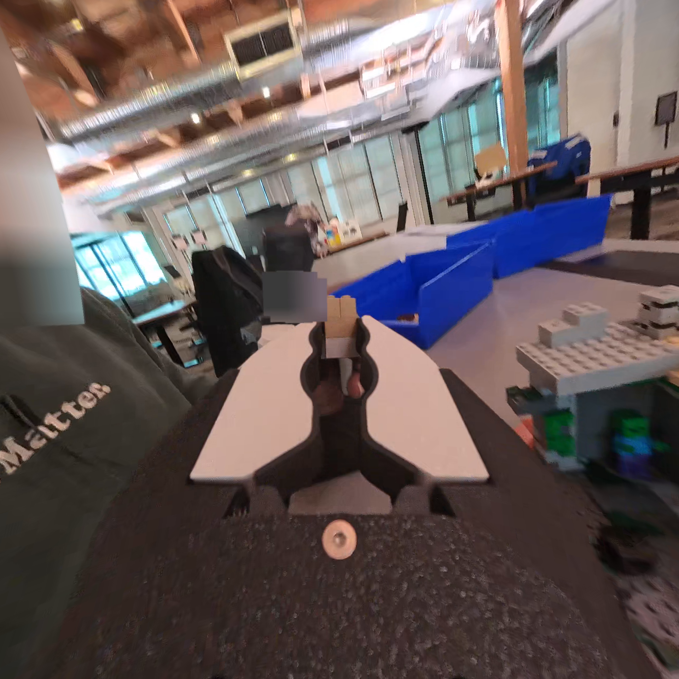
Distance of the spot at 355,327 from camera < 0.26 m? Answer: yes
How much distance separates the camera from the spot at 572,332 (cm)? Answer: Looks like 18.4 cm.
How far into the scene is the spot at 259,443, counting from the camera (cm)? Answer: Roughly 7.0 cm.
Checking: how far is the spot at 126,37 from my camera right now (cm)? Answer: It's roughly 298.4 cm from the lens.
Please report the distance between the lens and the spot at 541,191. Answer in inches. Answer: Estimated at 139.1 in.
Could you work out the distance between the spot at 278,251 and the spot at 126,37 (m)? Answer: Around 4.651 m.
